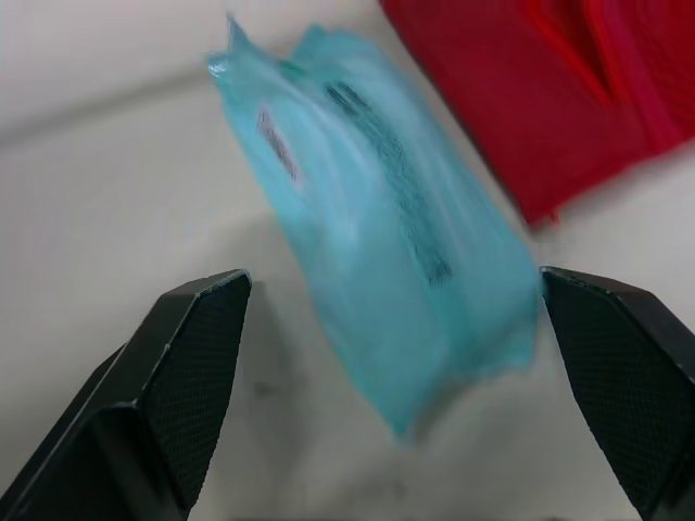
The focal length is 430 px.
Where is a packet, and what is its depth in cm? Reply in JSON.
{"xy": [380, 249], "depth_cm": 8.9}
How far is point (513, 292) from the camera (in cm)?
9.4
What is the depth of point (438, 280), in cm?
8.8
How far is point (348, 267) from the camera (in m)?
0.09
